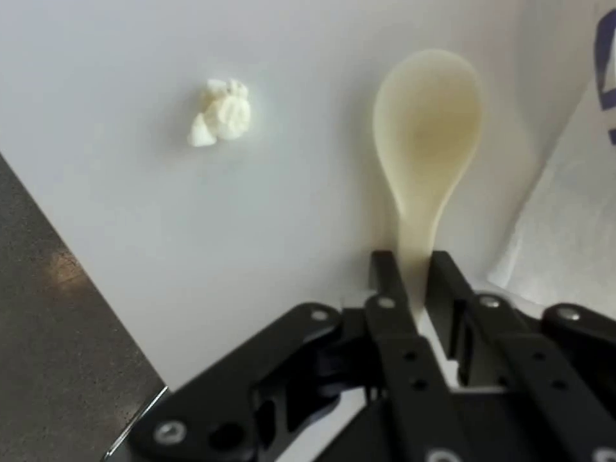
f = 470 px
| depth to the point at (59, 38) (cm) | 16.7 |
| camera-to-point at (119, 54) distance (cm) | 16.7 |
| farther from camera (the point at (172, 153) vs the point at (62, 445)) | point at (62, 445) |
| the point at (525, 199) distance to camera (cm) | 17.0 |
| camera distance difference the point at (256, 206) vs the point at (609, 339) (cm) | 6.6 |
| line length the point at (256, 206) to the point at (59, 38) (cm) | 8.9 |
